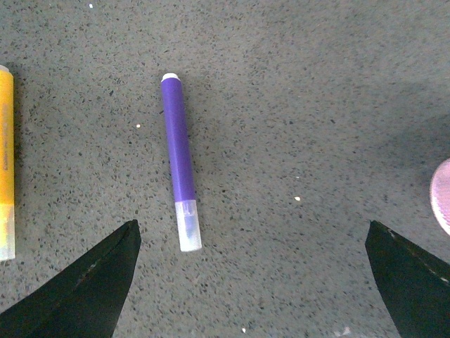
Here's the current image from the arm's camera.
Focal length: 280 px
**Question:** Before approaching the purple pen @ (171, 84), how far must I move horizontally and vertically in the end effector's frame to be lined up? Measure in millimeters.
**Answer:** You'd move 49mm left and 22mm up.

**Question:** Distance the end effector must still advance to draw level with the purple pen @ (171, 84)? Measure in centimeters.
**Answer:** 13.7cm in the pointing direction.

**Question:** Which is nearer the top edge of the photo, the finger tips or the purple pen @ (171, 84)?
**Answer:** The purple pen @ (171, 84) is nearer the top of the photo than the finger tips.

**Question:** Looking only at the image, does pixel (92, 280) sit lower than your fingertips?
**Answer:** Yes.

